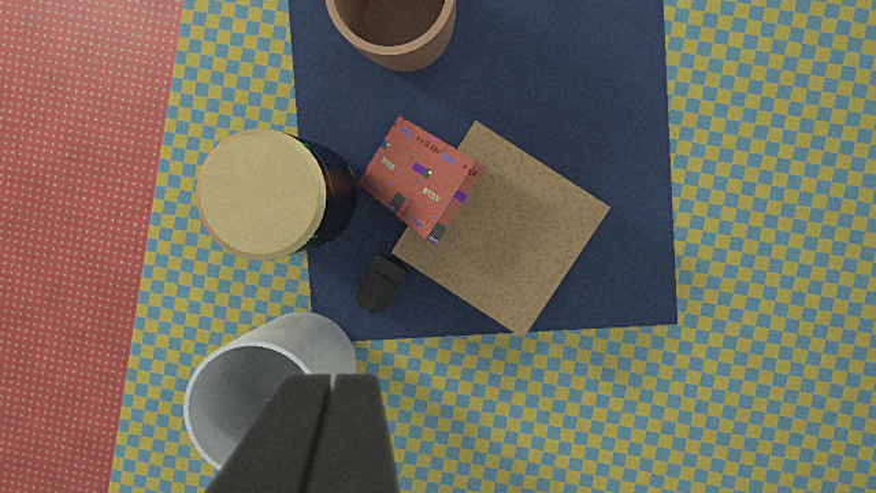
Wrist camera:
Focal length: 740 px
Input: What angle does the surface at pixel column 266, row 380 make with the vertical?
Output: around 90 deg
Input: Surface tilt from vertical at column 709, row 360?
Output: around 90 deg
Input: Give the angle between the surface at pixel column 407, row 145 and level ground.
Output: around 51 deg
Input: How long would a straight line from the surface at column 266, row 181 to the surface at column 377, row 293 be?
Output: around 13cm
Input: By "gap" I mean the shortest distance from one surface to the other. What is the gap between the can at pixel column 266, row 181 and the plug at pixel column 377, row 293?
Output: around 3cm
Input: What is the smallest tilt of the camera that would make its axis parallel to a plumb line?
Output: around 5 deg
